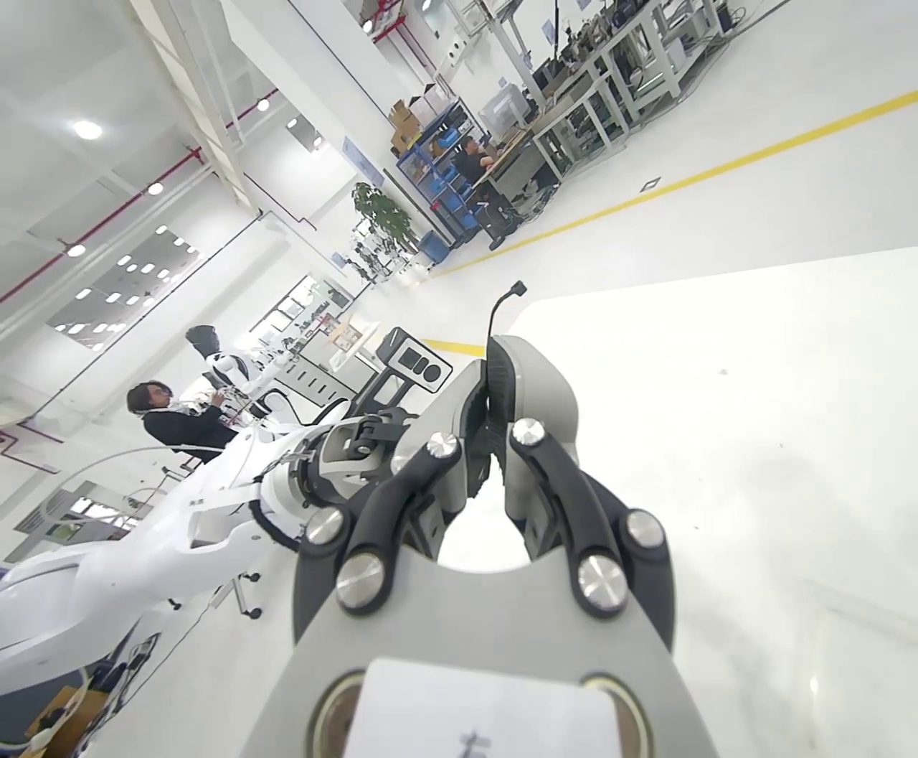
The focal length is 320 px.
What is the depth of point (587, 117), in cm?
352.5
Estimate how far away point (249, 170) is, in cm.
569.1
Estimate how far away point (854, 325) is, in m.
0.318
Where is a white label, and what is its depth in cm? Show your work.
Pixel: (412, 709)
Endpoints: (357, 708), (614, 708)
Size in pixels = 614 - 357 = 257 px
Actual size ≈ 3.6 cm
Depth = focal length · actual size / size in pixels = 320 · 3.6 / 257 = 4.5 cm
